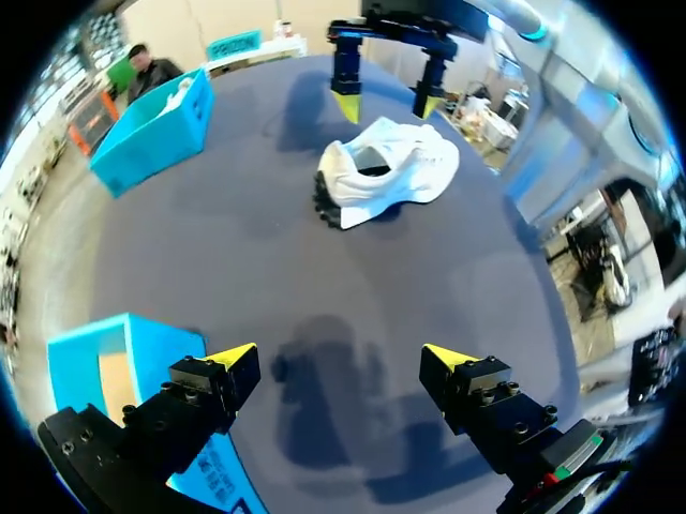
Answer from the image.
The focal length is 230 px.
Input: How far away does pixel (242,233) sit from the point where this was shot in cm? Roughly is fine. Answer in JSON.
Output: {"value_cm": 32}
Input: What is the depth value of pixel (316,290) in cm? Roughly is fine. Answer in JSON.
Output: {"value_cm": 30}
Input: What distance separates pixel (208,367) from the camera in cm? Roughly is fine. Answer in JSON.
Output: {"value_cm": 7}
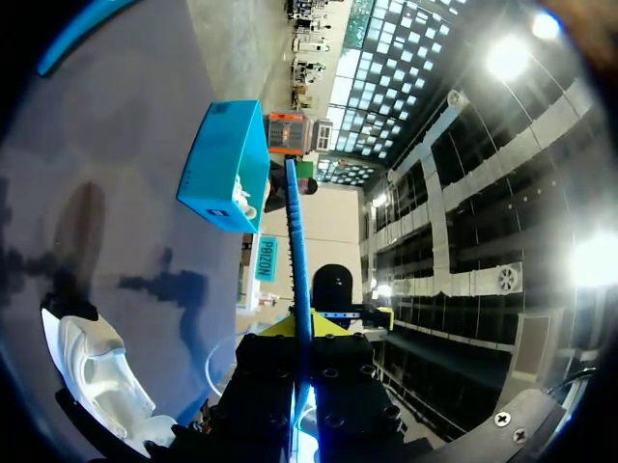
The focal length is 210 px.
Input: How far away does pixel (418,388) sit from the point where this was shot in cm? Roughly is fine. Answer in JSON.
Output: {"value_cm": 412}
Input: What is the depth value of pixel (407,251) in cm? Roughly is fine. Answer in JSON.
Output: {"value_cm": 652}
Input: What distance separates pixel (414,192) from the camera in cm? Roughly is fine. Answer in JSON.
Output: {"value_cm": 644}
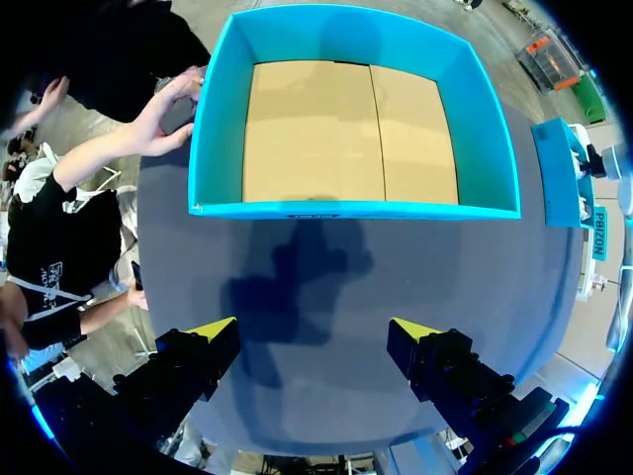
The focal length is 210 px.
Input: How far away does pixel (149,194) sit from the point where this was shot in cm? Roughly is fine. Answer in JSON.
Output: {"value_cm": 29}
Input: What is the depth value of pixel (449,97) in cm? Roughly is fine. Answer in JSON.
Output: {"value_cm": 26}
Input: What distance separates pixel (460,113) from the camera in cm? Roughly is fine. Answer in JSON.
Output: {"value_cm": 24}
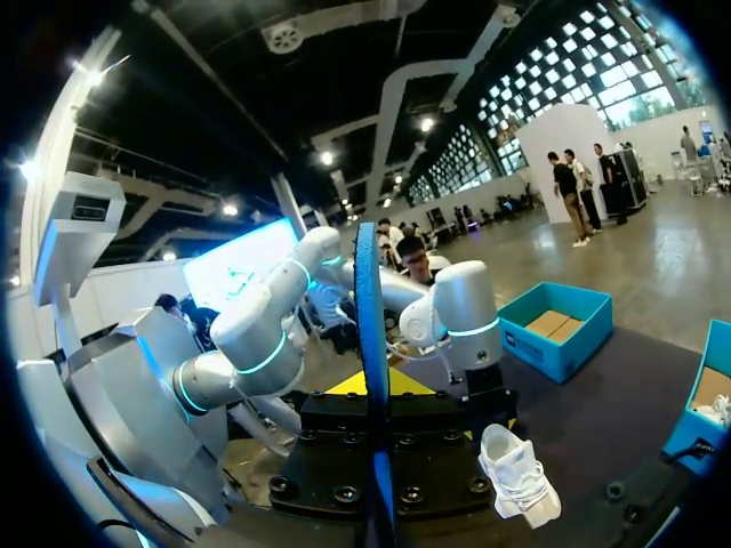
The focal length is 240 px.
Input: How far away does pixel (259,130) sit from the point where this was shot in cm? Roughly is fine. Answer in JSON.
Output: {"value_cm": 372}
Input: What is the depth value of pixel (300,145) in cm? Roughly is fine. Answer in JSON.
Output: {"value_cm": 477}
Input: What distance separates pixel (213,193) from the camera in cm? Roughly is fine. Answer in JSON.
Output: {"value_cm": 450}
